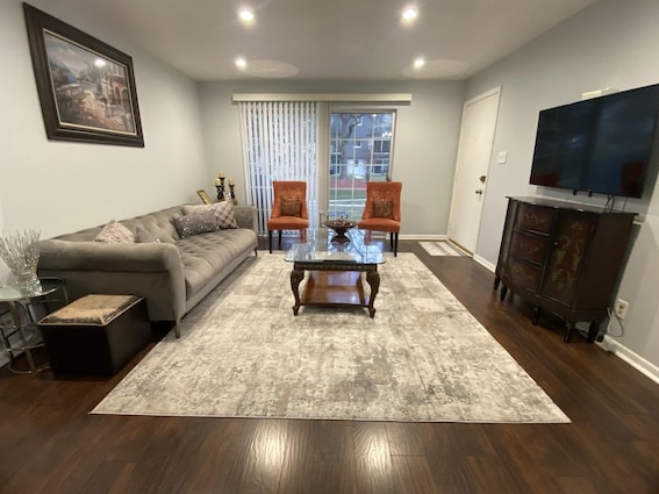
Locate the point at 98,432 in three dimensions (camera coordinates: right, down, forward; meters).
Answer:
(-1.12, 0.90, 1.49)

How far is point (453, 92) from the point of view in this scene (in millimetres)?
4877

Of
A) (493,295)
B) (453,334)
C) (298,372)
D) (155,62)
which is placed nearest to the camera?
(298,372)

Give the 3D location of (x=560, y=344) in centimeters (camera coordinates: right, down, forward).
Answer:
(171, 73, 233)

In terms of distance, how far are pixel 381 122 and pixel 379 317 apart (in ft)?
11.7

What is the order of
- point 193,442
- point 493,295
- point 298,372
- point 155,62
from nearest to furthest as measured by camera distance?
point 193,442 → point 298,372 → point 493,295 → point 155,62

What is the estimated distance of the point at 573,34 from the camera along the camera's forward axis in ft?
8.98

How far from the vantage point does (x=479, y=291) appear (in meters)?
3.26

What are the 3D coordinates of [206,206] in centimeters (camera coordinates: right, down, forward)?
(-149, -48, 380)

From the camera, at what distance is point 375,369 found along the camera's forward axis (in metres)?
1.99

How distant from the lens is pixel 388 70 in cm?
427

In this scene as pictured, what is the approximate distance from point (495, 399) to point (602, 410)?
56 cm

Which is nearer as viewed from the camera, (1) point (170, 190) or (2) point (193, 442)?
(2) point (193, 442)

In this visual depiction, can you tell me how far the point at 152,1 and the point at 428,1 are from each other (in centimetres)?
211

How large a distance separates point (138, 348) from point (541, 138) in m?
3.75

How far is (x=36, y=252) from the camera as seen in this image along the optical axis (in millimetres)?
1973

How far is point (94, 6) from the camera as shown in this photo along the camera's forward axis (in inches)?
102

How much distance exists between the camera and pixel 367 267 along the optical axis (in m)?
2.59

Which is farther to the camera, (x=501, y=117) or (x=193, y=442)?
(x=501, y=117)

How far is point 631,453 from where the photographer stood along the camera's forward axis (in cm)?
144

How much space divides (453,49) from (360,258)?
2591 millimetres

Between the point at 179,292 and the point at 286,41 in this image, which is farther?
the point at 286,41

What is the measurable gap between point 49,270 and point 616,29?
4.30 meters
